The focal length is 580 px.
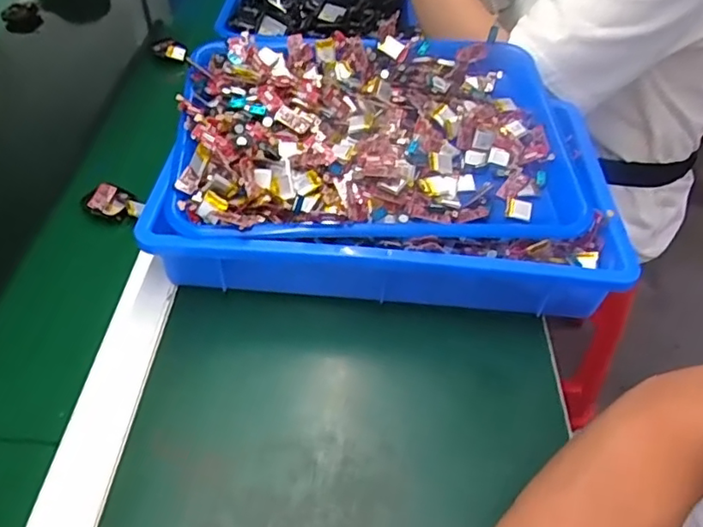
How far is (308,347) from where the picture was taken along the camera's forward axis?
17.39 inches

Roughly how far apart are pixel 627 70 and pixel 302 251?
42.8cm

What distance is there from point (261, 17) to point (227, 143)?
0.351 metres

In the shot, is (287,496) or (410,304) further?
(410,304)

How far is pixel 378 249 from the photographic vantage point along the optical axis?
42.4 cm

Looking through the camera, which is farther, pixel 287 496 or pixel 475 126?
pixel 475 126

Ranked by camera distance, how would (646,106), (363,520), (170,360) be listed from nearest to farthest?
(363,520) → (170,360) → (646,106)

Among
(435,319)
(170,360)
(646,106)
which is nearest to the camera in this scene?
(170,360)

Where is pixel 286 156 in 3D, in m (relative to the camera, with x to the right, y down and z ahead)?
(-0.055, -0.089, 0.488)

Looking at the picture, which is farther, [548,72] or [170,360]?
[548,72]

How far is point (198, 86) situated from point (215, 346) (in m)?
0.234

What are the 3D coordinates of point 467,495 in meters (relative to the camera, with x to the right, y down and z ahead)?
(0.073, 0.146, 0.367)

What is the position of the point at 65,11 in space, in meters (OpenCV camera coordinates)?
(-0.799, -0.704, 1.637)

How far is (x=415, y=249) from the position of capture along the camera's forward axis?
16.83 inches

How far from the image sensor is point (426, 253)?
1.388 feet

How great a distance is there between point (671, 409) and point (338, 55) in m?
0.419

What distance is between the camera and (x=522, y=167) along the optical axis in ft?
1.672

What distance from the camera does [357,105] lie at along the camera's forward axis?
532 mm

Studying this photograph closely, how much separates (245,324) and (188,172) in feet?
0.416

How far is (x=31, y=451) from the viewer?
0.376 m

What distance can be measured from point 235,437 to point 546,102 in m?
0.434

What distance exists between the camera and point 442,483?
0.373 meters

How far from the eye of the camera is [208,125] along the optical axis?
47.6 cm
